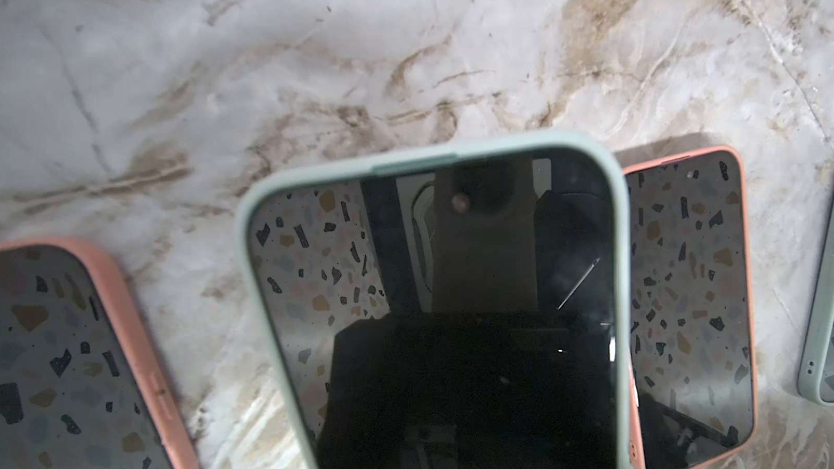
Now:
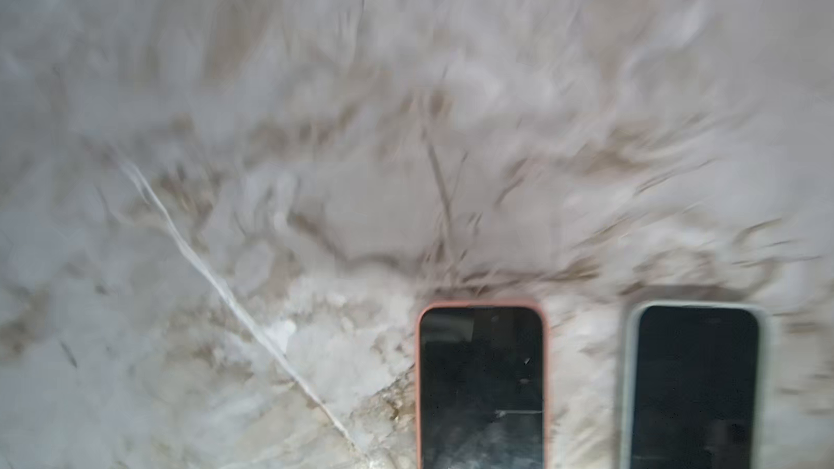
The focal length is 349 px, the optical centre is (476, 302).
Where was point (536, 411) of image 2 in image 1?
[126, 408]
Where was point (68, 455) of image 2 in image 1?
out of view
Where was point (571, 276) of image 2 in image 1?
[140, 181]
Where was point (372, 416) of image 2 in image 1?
out of view
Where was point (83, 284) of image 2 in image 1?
out of view
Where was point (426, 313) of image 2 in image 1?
out of view
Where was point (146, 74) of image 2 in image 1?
out of view
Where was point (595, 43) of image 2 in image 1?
out of view
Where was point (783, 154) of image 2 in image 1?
out of view
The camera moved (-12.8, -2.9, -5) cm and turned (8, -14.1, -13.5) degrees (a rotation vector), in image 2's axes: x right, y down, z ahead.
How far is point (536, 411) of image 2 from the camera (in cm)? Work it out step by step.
Match in image 1: (126, 408)
Lens distortion: small
Without the rotation = (126, 408) rotated by (-8, 14.1, 13.5) degrees = (242, 374)
Shift in x = 242 - 536 = -294 px
Pixels from centre = 242 - 476 = -234 px
Depth = (focal length · move right - pixels from centre · move ahead) / shift = (349 · (-12.8) - (-234) · (-5)) / (-294) = (-4467.2 - 1170) / (-294) = -5637.2 / (-294) = 19.2 cm
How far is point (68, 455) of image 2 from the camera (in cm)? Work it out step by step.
Match in image 1: out of view, so can't triangulate
Estimated depth ≈ 21.4 cm
